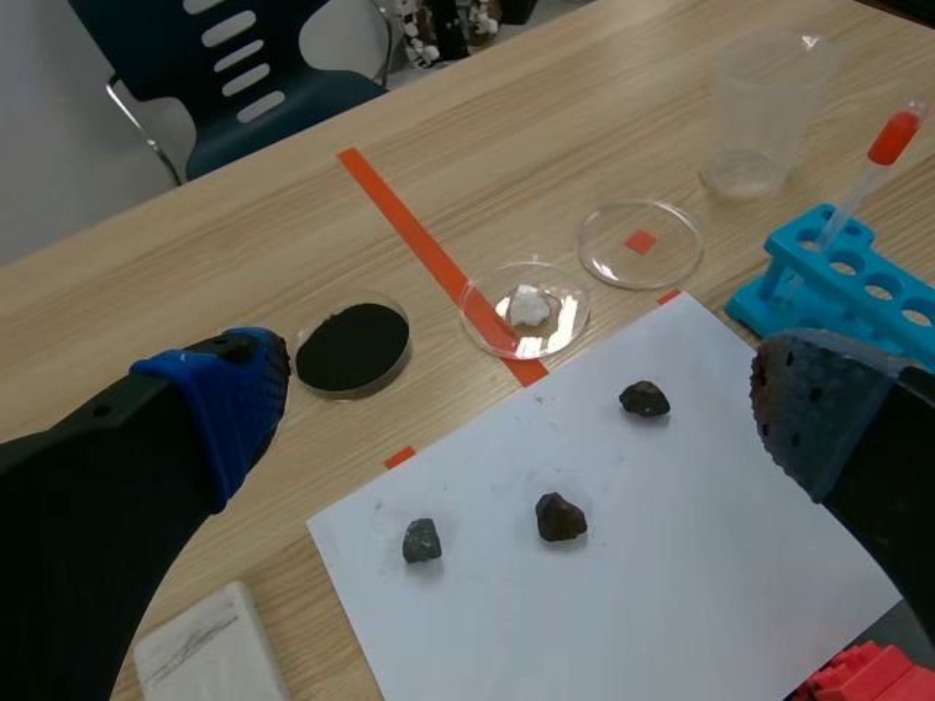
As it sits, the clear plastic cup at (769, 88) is 9.5 cm tall.
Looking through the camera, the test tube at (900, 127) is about 25.3 cm away.
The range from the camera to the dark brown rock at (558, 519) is 30.6 cm.
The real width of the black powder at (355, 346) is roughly 7.9 cm.
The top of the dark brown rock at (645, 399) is 2.1 cm above the work surface.
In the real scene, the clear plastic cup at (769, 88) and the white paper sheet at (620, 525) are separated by 29.9 cm, point to point.
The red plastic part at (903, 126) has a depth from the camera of 25.2 cm.
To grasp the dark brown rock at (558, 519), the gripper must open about 2.3 cm.
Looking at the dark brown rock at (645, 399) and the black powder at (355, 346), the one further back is the black powder.
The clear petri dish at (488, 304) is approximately 9.3 cm in width.
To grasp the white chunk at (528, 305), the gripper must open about 2.6 cm.
